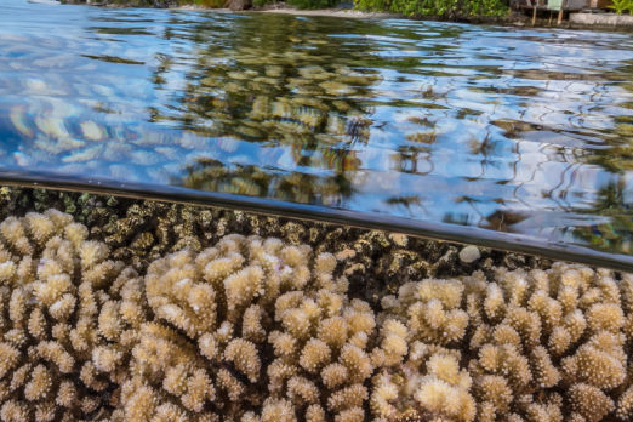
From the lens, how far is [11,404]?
9.54 feet

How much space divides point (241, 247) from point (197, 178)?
0.48 m

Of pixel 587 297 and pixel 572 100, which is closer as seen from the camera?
pixel 587 297

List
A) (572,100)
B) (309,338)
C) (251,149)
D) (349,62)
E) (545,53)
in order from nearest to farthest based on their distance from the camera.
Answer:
(309,338) < (251,149) < (572,100) < (349,62) < (545,53)

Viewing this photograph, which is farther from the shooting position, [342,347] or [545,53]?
[545,53]

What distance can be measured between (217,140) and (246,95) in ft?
3.81

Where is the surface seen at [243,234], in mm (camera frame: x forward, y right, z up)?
(3685, -412, -115)

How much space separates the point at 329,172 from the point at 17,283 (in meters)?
1.56

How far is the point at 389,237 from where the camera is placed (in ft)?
12.5

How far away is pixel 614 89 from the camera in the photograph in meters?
5.61

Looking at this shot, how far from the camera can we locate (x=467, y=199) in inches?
128

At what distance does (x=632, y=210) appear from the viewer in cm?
316

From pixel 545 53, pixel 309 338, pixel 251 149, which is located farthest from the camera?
pixel 545 53

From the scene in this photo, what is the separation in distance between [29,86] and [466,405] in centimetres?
329

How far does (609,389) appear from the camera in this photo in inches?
117

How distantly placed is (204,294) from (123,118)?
1.51m

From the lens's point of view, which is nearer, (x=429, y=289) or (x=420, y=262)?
(x=429, y=289)

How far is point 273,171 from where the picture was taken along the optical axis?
11.1 ft

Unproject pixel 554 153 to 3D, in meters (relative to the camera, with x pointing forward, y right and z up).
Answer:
(3.65, 1.18, 0.31)

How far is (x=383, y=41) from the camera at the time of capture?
9.51 metres

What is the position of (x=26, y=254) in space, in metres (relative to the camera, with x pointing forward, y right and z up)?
(3.18, -1.41, -0.20)

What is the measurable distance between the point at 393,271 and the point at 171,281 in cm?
125

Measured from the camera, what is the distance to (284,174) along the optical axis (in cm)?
337
